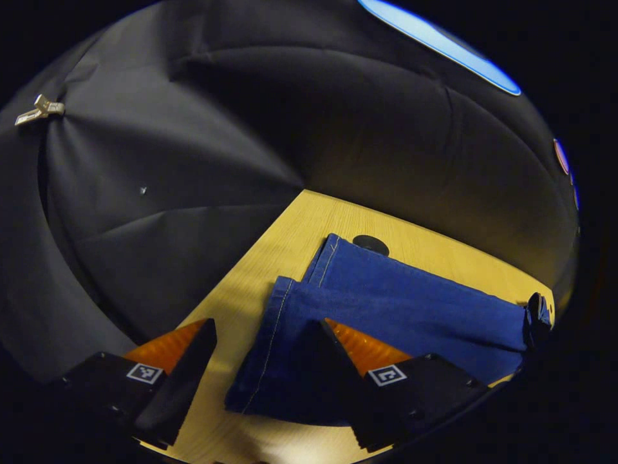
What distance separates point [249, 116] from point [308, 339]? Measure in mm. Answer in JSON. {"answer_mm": 364}
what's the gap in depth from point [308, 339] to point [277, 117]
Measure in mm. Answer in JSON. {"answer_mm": 132}
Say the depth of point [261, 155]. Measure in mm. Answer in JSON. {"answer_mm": 353}
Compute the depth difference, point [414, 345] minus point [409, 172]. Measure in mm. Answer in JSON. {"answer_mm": -141}
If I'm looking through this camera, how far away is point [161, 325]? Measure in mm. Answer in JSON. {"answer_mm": 311}
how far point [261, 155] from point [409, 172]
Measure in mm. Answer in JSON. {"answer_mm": 262}
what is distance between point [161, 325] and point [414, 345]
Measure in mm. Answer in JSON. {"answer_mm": 449}
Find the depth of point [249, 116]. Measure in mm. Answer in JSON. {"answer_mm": 291}
